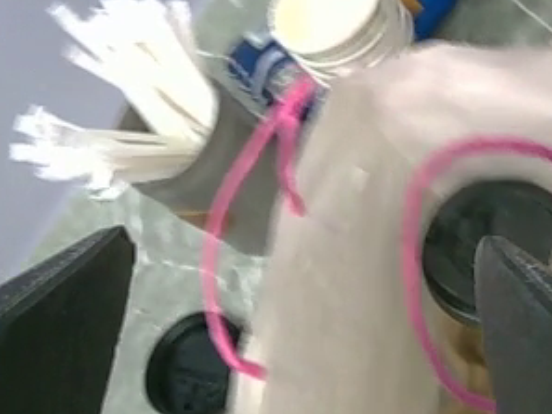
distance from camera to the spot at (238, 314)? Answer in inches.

25.7

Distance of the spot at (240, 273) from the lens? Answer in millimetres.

670

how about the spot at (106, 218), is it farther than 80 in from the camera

no

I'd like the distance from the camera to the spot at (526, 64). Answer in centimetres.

30.4

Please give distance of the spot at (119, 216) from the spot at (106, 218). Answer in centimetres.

1.8

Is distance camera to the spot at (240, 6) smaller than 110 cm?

yes

